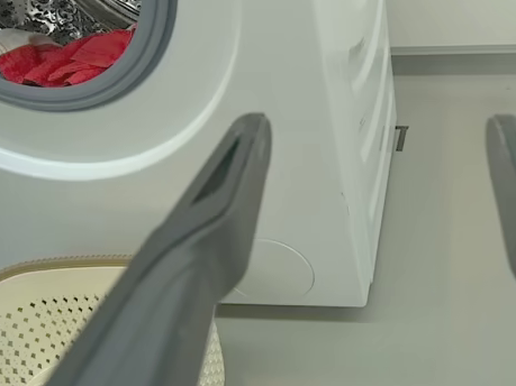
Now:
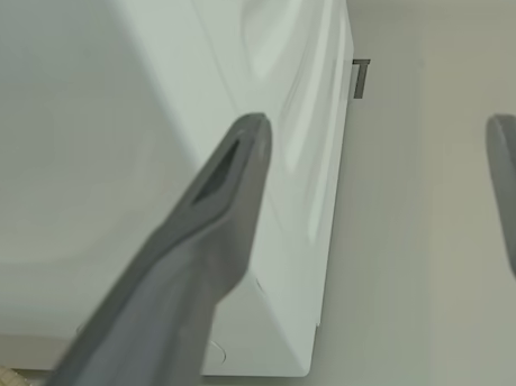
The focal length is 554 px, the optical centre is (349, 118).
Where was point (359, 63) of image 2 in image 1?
[400, 128]
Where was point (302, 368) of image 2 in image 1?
[363, 305]
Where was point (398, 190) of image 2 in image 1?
[429, 208]
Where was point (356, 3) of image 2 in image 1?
[400, 87]
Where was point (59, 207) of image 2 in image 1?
hidden
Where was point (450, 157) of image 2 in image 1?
[468, 189]
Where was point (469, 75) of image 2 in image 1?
[484, 138]
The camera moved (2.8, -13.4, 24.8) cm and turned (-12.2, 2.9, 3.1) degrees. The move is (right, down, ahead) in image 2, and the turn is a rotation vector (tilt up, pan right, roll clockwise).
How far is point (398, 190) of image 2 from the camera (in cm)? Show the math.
Match in image 1: (429, 208)
Lens distortion: small
Without the rotation = (429, 208) rotated by (12.2, -2.9, -3.1) degrees = (401, 85)
Shift in y = 85 - 190 = -105 px
Pixels from centre = 85 - 118 = -33 px
Depth = (focal length * move down - pixels from centre * move ahead) / shift = (554 * (-13.4) - (-33) * 24.8) / (-105) = (-7423.6 - (-818.4)) / (-105) = -6605.2 / (-105) = 62.9 cm
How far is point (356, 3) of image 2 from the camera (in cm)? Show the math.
Match in image 1: (400, 87)
Lens distortion: small
Without the rotation = (400, 87) rotated by (12.2, -2.9, -3.1) degrees = (368, -36)
Shift in y = -36 - 3 = -39 px
Pixels from centre = -36 - 118 = -154 px
Depth = (focal length * move down - pixels from centre * move ahead) / shift = (554 * (-13.4) - (-154) * 24.8) / (-39) = (-7423.6 - (-3819.2)) / (-39) = -3604.4 / (-39) = 92.4 cm
